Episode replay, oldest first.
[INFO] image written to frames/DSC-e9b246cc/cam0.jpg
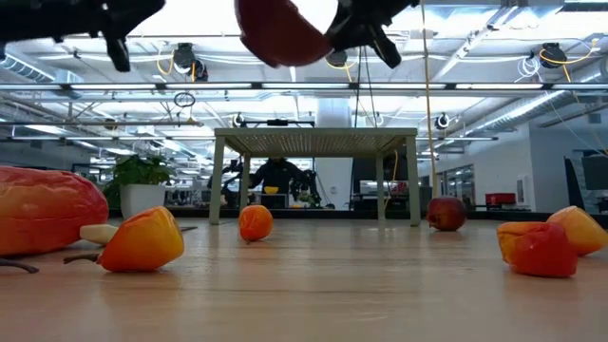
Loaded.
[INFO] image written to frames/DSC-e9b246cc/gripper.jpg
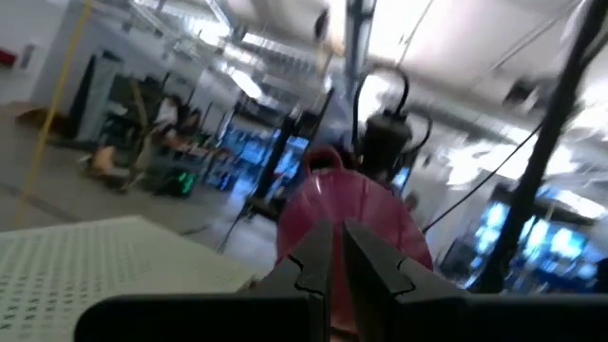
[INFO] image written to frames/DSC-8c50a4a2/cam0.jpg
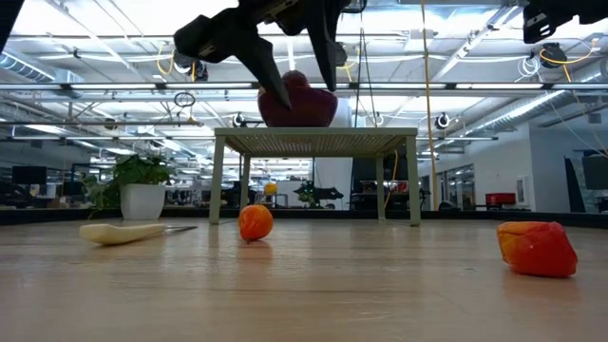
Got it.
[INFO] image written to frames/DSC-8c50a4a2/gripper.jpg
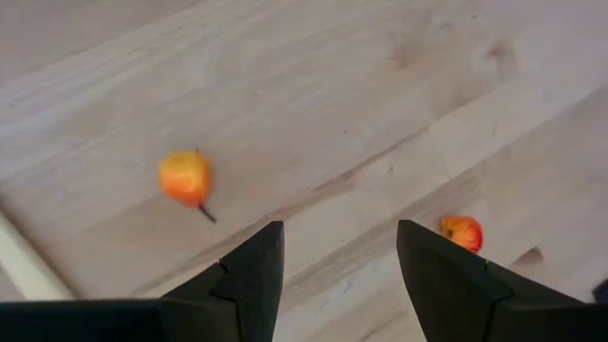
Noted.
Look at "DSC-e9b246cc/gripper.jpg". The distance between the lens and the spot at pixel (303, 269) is 0.07 metres.
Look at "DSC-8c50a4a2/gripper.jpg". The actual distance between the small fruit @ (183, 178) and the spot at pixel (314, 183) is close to 0.09 metres.
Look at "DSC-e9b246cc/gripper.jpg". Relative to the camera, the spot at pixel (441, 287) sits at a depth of 0.06 metres.
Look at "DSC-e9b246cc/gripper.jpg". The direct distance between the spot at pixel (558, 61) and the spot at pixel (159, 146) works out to 5.09 metres.
